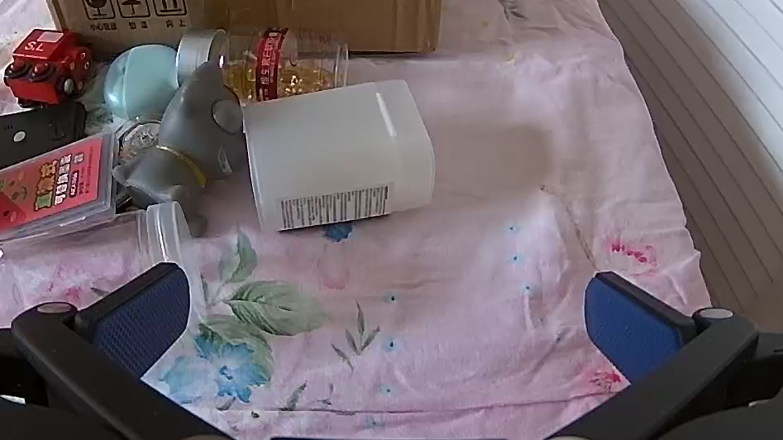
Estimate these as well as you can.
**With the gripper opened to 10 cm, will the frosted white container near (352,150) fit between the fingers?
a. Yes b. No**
a. Yes

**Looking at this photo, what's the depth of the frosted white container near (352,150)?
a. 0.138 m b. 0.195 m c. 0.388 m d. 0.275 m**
d. 0.275 m

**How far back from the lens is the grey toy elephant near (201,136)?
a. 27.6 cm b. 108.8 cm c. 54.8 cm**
a. 27.6 cm

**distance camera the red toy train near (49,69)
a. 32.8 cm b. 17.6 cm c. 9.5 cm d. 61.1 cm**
a. 32.8 cm

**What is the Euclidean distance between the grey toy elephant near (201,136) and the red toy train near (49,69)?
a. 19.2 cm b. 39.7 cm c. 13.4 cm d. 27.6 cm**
c. 13.4 cm

